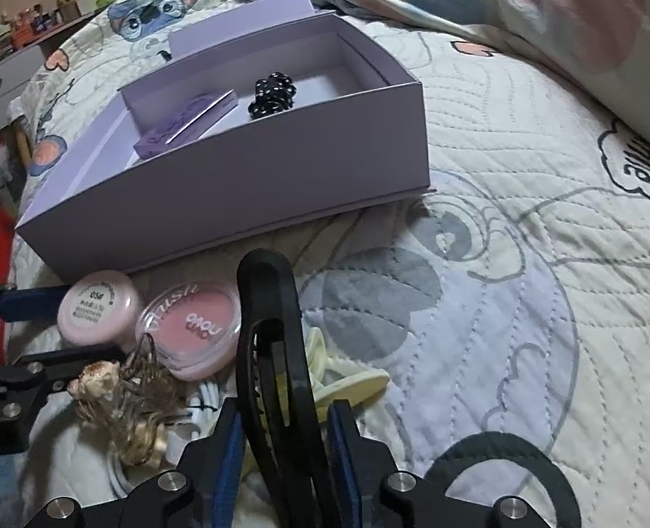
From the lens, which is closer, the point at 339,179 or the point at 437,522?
the point at 437,522

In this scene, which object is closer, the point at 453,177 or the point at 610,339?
the point at 610,339

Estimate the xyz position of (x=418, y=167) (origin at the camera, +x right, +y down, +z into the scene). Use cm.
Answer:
(4.5, -4.6, 17.1)

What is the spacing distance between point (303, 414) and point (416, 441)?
0.148 feet

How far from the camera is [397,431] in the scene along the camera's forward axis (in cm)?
12.2

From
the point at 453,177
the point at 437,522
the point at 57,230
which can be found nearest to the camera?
the point at 437,522

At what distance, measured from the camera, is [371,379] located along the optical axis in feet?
0.418

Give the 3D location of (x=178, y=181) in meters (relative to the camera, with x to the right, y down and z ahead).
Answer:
(-0.065, -0.039, 0.159)

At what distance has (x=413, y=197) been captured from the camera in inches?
7.20

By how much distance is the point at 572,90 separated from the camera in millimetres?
260

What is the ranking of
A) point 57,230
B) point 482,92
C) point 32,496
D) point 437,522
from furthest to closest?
point 482,92
point 57,230
point 32,496
point 437,522

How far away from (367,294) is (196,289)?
80 millimetres

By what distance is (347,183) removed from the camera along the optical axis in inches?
6.82

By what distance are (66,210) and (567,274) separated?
0.818 feet

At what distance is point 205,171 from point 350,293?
8.4 cm

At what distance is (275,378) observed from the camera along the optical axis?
0.378ft

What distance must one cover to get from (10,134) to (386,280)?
5.564 feet

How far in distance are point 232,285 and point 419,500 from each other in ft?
0.424

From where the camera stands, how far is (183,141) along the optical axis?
0.274m

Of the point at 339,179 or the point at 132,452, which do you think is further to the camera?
the point at 339,179

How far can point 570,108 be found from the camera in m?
0.243

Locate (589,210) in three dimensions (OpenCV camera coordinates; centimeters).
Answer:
(15.0, -3.5, 17.4)

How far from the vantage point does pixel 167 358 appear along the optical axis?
14.4 cm
